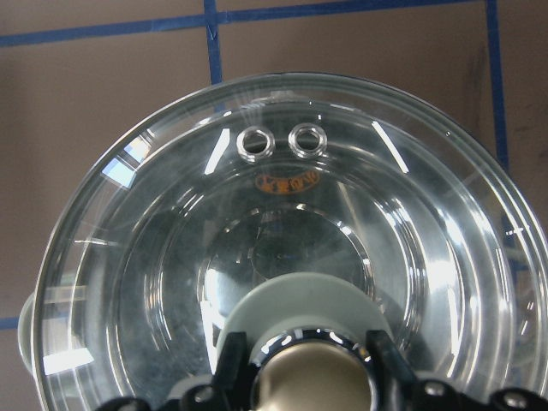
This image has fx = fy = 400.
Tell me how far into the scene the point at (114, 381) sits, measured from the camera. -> The camera is 20.8 cm from the point at (114, 381).
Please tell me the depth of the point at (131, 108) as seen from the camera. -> About 33.3 cm from the camera.
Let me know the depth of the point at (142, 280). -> About 23.6 cm from the camera.
